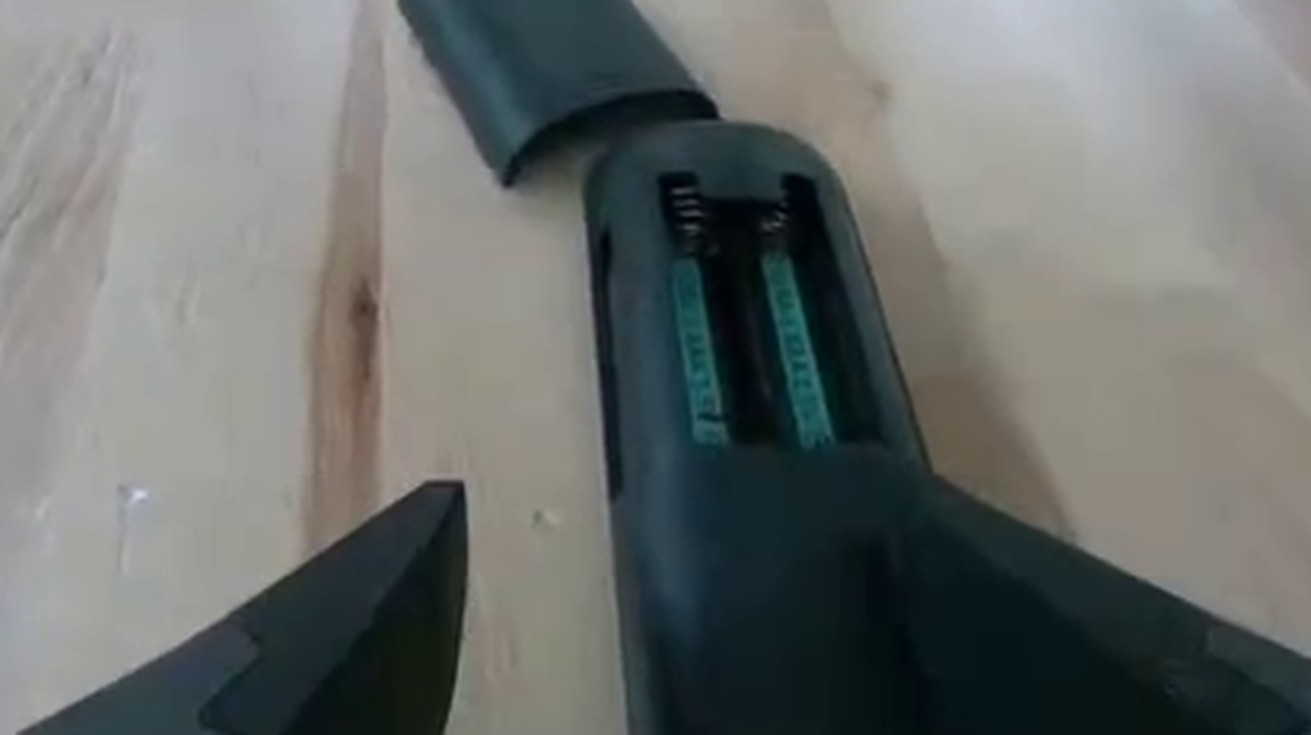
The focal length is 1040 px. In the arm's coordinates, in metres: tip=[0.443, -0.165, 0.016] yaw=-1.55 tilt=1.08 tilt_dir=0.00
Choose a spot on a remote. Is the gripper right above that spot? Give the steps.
Remote: at (752, 494)
Going straight down, the gripper lands at: (676, 533)
Offset right in the image ≈ 0.008 m
Offset up in the image ≈ 0.005 m
Image right, in the arm's axes = (cos(yaw), sin(yaw)) = (cos(-1.55), sin(-1.55)) = (0.021, -1.000)
Image up, in the arm's axes = (-sin(yaw), cos(yaw)) = (1.000, 0.021)
Move = offset right · image right + offset up · image up = 0.008 · (0.021, -1.000) + 0.005 · (1.000, 0.021) = (0.005, -0.008) m
Goal = tip + move = (0.443, -0.165) + (0.005, -0.008) = (0.448, -0.173) m
Length of the move = √(0.005² + (-0.008)²) = 0.009 m
Lined up (within 0.02 m)? 0.009 < 0.02, so yes
